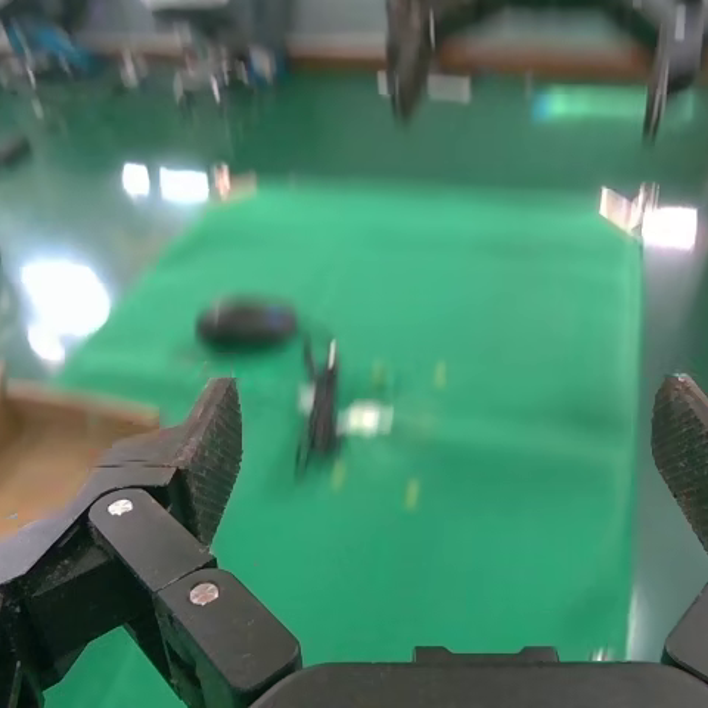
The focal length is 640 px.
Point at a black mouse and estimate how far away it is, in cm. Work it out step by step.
Location: (239, 323)
Edges: (198, 323), (297, 323)
Size in pixels = 297 - 198 = 99 px
Physical size ≈ 10.8 cm
Depth = focal length × physical size / size in pixels = 640 × 10.8 / 99 = 69.8 cm
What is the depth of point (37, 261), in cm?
226.2
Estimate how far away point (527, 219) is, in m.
0.815
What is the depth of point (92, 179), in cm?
270.1
